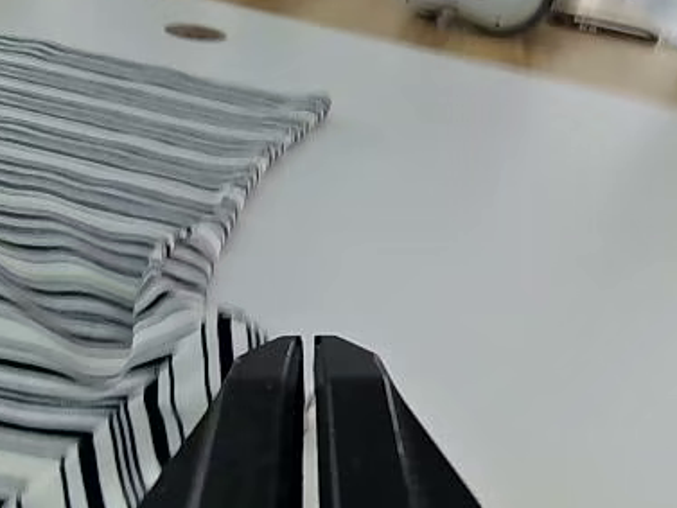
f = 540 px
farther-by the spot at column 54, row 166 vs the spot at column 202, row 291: 0.07m
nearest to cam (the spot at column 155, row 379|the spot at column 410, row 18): the spot at column 155, row 379
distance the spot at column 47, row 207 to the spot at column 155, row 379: 0.12m
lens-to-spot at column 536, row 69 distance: 0.56m
